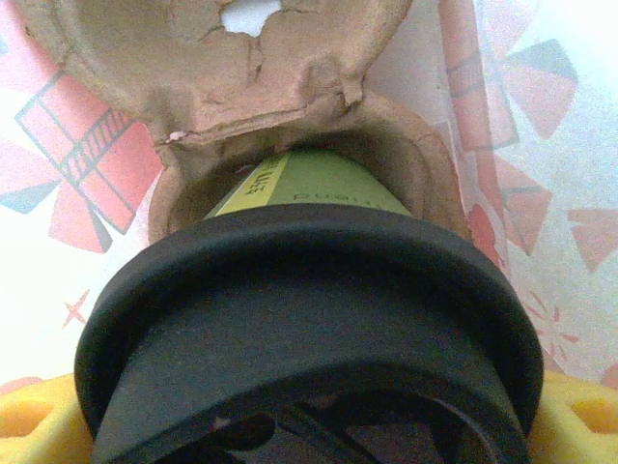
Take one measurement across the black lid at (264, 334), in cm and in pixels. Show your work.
Physical span ≈ 8.0 cm
Endpoints: (82, 334), (535, 334)
Span in the image = 535 - 82 = 453 px
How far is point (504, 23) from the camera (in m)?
0.133
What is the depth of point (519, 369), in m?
0.073
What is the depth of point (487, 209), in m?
0.165
